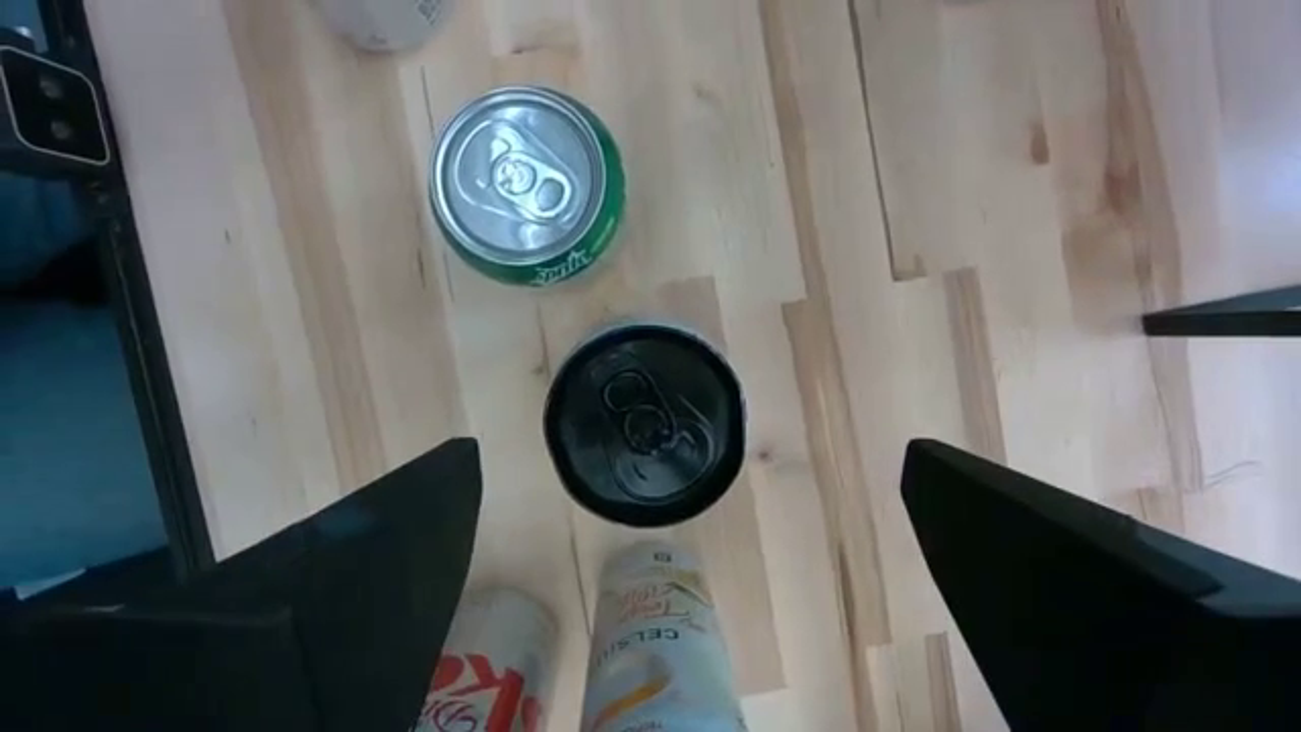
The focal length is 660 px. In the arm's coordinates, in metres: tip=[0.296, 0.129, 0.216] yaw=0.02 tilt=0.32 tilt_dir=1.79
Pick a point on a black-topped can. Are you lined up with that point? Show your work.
Black-topped can: at (645, 425)
Spot straight below the gripper: (701, 416)
Gap right in the picture ≈ -0.015 m
Gap up in the picture ≈ -0.003 m
Picture right, in the arm's axes = (cos(yaw), sin(yaw)) = (cos(0.02), sin(0.02)) = (1.000, 0.020)
Picture up, in the arm's axes = (-sin(yaw), cos(yaw)) = (-0.020, 1.000)
Move = gap right × picture right + gap up × picture up = -0.015 × (1.000, 0.020) + (-0.003) × (-0.020, 1.000) = (-0.015, -0.003) m
New position = tip + move = (0.296, 0.129) + (-0.015, -0.003) = (0.281, 0.126) m
Distance to move = √((-0.015)² + (-0.003)²) = 0.015 m
Lined up (within 0.02 m)? 0.015 < 0.02, so yes
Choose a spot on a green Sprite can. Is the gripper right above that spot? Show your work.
Green Sprite can: at (525, 179)
Spot straight below the gripper: (701, 416)
Gap right in the picture ≈ -0.055 m
Gap up in the picture ≈ 0.069 m
Picture right, in the arm's axes = (cos(yaw), sin(yaw)) = (cos(0.02), sin(0.02)) = (1.000, 0.020)
Picture up, in the arm's axes = (-sin(yaw), cos(yaw)) = (-0.020, 1.000)
Move = gap right × picture right + gap up × picture up = -0.055 × (1.000, 0.020) + 0.069 × (-0.020, 1.000) = (-0.056, 0.068) m
New position = tip + move = (0.296, 0.129) + (-0.056, 0.068) = (0.240, 0.197) m
Distance to move = √((-0.056)² + 0.068²) = 0.088 m
Lined up (within 0.02 m)? 0.088 ≥ 0.02, so no
